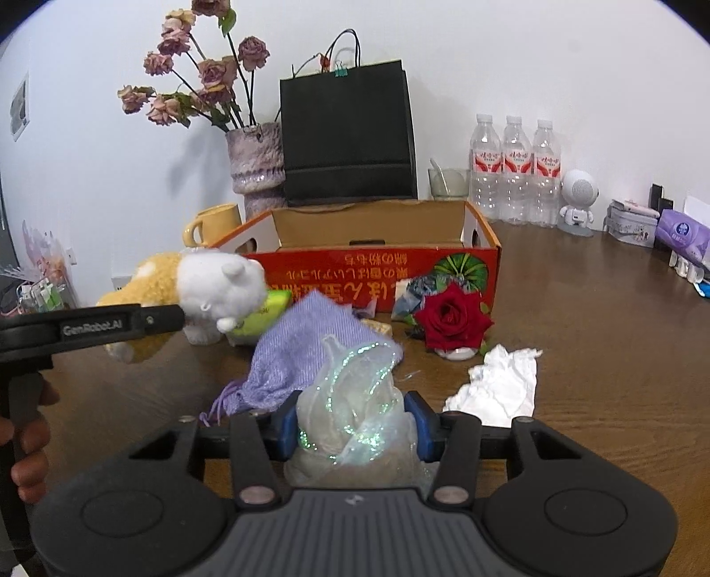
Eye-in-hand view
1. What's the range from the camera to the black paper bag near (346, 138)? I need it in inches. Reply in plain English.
Looking through the camera, the black paper bag near (346, 138) is about 21.5 inches away.
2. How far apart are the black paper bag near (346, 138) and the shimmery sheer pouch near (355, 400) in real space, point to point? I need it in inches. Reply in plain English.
The segment joining the black paper bag near (346, 138) and the shimmery sheer pouch near (355, 400) has a length of 22.1 inches.
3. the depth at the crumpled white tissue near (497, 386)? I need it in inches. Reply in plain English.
The crumpled white tissue near (497, 386) is at a depth of 7.3 inches.
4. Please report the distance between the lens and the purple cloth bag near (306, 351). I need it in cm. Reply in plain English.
From where the picture was taken, the purple cloth bag near (306, 351) is about 22.7 centimetres away.
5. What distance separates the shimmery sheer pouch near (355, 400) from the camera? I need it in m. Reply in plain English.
In camera coordinates, the shimmery sheer pouch near (355, 400) has a depth of 0.125 metres.
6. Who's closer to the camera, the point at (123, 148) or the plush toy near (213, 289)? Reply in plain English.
Out of the point at (123, 148) and the plush toy near (213, 289), closest to the camera is the plush toy near (213, 289).
